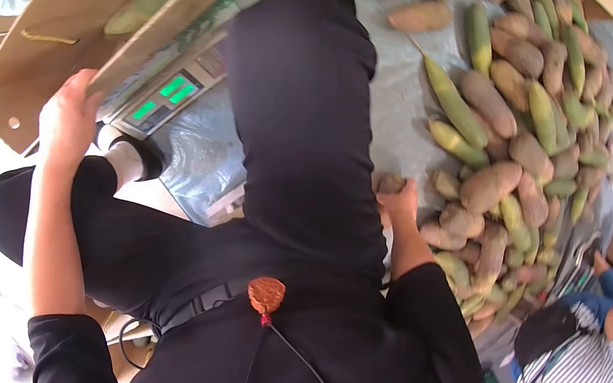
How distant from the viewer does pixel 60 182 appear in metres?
0.24

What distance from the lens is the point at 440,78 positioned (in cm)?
60.1

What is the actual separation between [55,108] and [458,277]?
917 millimetres

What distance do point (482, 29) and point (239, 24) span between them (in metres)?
0.62

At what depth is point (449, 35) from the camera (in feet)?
1.95

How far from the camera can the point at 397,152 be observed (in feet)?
2.28

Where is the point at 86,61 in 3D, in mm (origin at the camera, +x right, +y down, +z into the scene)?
(-428, -258, 453)

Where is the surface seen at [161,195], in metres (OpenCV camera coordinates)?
(-0.374, 0.013, 0.737)

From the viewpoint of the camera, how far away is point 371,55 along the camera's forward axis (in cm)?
22.0

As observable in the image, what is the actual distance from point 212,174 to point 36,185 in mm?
461

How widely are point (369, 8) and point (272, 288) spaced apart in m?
0.57

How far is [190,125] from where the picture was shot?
25.07 inches

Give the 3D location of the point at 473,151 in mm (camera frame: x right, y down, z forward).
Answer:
(384, -82, 621)

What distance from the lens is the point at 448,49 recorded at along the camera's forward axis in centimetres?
61.3

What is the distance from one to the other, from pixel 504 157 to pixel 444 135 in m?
0.17

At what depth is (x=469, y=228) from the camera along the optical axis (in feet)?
2.27

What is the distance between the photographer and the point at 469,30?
56.6 cm
